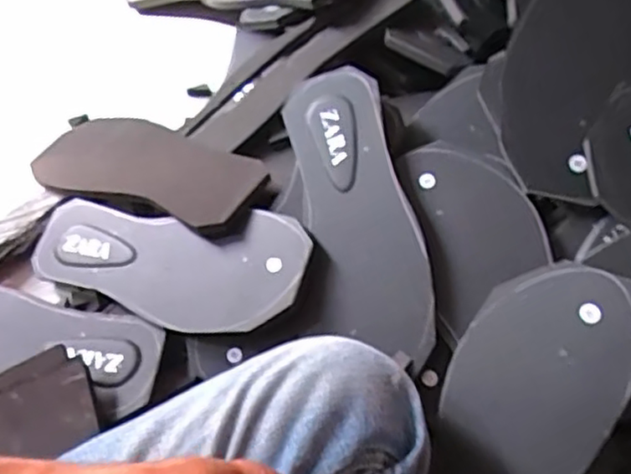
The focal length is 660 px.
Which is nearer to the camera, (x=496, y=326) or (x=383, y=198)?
(x=496, y=326)

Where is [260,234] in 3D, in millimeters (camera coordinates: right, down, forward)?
(-42, -2, 501)

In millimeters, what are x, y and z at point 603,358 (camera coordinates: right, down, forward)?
(166, 70, 380)

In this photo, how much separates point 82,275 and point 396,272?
0.26 m

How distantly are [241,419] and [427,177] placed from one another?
233 millimetres

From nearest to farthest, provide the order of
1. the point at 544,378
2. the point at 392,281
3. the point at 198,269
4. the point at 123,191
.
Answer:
the point at 544,378 < the point at 392,281 < the point at 198,269 < the point at 123,191

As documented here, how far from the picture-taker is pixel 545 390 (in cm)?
39.4

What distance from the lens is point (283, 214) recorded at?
50.2cm

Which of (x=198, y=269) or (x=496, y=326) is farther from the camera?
(x=198, y=269)

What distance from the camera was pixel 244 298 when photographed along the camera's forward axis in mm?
483

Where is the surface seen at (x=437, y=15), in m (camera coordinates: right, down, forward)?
(0.106, -0.193, 0.577)

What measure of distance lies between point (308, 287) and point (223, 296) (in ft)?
0.22

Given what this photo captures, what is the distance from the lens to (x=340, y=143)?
50.7 centimetres

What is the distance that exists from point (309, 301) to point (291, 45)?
0.25 metres

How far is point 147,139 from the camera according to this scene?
23.82 inches

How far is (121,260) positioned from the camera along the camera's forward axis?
53.9cm

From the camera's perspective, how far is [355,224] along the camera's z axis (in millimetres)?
487

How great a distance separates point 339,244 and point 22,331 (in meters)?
0.26

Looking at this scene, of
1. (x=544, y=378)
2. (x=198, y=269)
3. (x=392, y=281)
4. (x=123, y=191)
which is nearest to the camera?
(x=544, y=378)

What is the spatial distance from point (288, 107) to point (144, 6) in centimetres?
31.2

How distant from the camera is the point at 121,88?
3.589ft

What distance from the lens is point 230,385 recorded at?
37.3 centimetres

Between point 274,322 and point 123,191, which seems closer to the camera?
point 274,322
